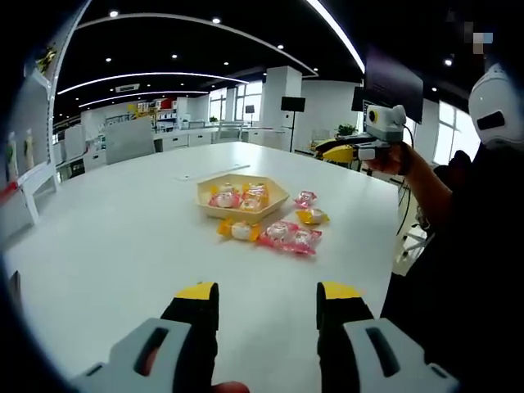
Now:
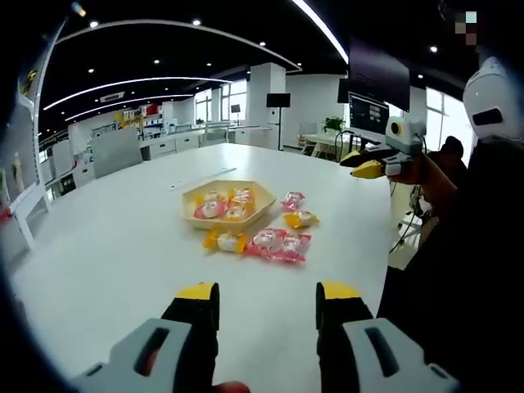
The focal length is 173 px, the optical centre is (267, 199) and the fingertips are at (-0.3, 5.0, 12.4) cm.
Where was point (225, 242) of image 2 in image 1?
[239, 230]
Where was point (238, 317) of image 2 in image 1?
[247, 304]
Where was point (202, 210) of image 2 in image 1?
[217, 200]
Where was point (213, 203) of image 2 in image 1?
[228, 194]
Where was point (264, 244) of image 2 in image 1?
[276, 235]
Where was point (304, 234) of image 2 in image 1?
[315, 230]
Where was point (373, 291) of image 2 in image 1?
[378, 289]
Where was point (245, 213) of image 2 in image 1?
[259, 205]
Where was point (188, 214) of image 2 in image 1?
[203, 202]
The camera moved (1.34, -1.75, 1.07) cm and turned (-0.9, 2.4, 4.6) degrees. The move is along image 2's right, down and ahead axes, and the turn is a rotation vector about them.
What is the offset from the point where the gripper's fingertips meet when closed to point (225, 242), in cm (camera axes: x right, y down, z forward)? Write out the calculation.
Same point in image 1: (239, 230)
Lens distortion: too large to triangulate
Depth ≈ 25.8 cm
Right of the camera ≈ -6.5 cm
Down from the camera ≈ 6.7 cm
From the fingertips = (right, down, depth) - fingertips = (-6.5, 6.7, 25.8) - (-0.3, 5.0, 12.4) = (-6.2, 1.7, 13.4) cm
Is that point where the fingertips would close? no
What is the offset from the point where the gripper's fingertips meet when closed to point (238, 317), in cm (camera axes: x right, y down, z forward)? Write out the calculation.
Same point in image 1: (247, 304)
Lens distortion: too large to triangulate
Depth ≈ 16.3 cm
Right of the camera ≈ -3.3 cm
Down from the camera ≈ 13.5 cm
From the fingertips = (right, down, depth) - fingertips = (-3.3, 13.5, 16.3) - (-0.3, 5.0, 12.4) = (-3.0, 8.5, 3.9) cm
Is that point where the fingertips would close? no
